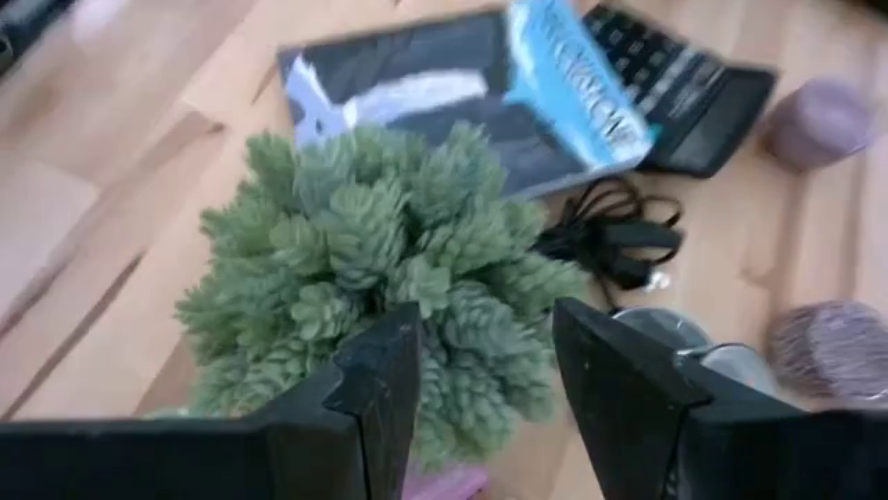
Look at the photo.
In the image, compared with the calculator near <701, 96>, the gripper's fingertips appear lower.
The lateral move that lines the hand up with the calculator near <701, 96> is 7 in right.
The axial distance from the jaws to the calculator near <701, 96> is 9 in.
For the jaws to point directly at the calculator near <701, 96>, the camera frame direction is up.
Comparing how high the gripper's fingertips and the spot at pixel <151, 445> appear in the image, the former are higher.
